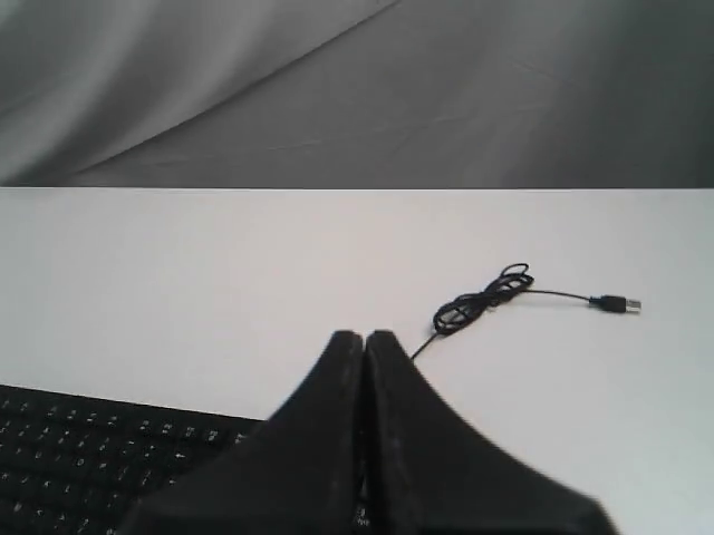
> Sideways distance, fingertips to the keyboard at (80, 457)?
19.2 centimeters left
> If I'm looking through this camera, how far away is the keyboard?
Approx. 39.0 centimeters
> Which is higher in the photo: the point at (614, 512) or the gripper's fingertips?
The gripper's fingertips
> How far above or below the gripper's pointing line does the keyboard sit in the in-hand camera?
20.2 centimeters down
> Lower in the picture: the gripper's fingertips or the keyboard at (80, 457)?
The keyboard at (80, 457)
